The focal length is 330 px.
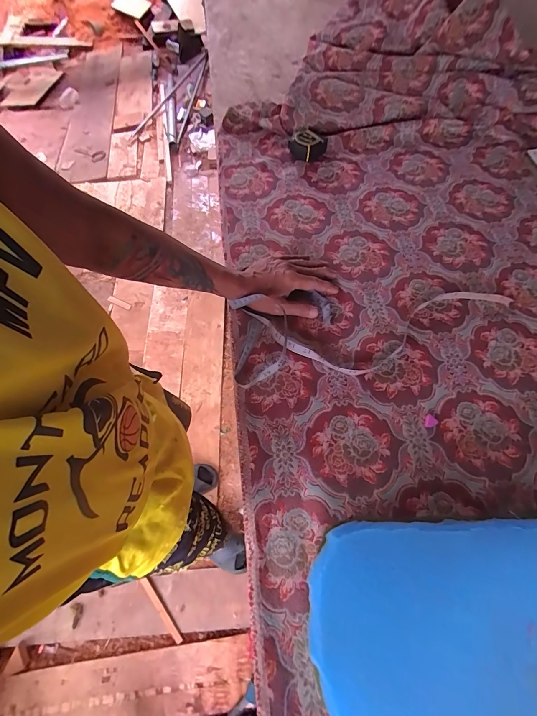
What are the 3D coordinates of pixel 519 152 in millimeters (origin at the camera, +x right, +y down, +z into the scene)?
(544, -441, 737)

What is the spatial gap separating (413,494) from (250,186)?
0.652m

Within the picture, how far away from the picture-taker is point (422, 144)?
0.768 meters

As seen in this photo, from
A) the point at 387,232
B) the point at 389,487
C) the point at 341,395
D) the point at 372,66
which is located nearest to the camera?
the point at 389,487

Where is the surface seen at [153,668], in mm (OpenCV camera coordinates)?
(-344, 935, 959)

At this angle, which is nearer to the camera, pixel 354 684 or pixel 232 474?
pixel 354 684

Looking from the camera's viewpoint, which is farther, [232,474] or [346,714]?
[232,474]

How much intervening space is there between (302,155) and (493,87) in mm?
498

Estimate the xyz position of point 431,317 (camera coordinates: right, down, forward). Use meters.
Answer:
(0.271, -0.067, 0.555)

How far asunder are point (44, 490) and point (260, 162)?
75.0 cm

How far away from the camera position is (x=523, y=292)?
578 millimetres

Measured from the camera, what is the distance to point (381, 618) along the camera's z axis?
313 millimetres

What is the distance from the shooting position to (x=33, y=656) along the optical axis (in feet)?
3.189

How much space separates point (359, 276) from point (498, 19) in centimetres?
64.6

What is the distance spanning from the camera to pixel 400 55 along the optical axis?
83.6cm

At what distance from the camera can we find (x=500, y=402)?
483 mm

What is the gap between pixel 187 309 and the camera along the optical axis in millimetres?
1533

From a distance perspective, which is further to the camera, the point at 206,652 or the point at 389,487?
the point at 206,652

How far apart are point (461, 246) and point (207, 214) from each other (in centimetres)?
154.9

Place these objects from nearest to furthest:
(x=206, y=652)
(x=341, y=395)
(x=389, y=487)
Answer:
(x=389, y=487) → (x=341, y=395) → (x=206, y=652)

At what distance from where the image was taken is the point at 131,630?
996 mm

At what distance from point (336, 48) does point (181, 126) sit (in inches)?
68.62

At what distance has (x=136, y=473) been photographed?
362 millimetres
